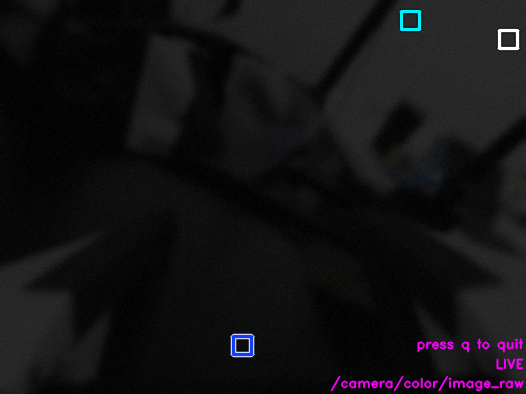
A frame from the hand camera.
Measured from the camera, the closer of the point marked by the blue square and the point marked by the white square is the point marked by the blue square.
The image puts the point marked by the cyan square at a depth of one thousand four hundred forty-six millimetres.
